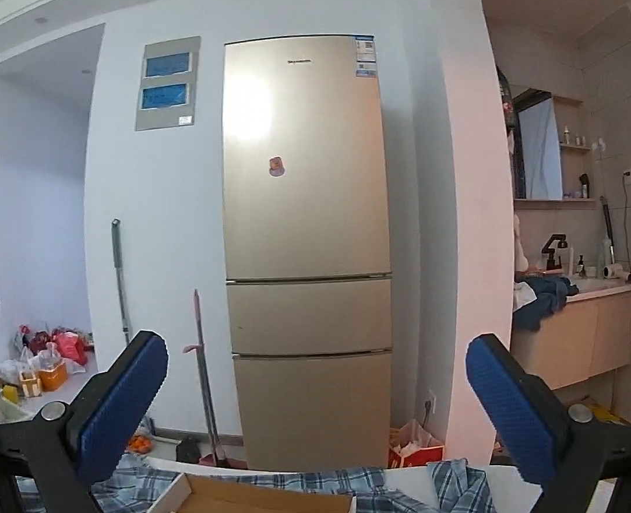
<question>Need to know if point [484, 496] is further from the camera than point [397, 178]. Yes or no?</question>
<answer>no</answer>
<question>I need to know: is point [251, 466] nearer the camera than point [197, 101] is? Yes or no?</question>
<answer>yes</answer>
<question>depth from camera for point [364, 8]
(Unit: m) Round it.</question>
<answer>Maybe 1.6 m.</answer>
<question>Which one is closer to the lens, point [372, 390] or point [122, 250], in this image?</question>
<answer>Point [372, 390], I think.</answer>
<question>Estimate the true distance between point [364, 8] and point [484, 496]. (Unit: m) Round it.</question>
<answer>Just about 2.0 m.</answer>
